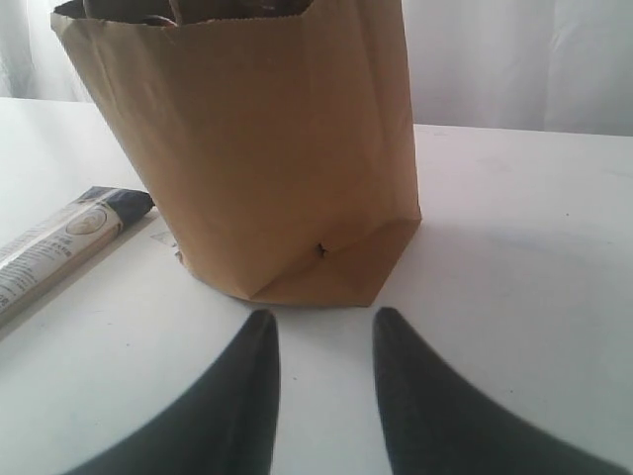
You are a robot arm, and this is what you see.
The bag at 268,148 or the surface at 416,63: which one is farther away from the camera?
The surface at 416,63.
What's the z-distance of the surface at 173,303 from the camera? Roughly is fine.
Approximately 17 inches.
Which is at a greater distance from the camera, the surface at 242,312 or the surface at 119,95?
The surface at 242,312.
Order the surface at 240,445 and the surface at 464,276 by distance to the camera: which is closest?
The surface at 240,445.
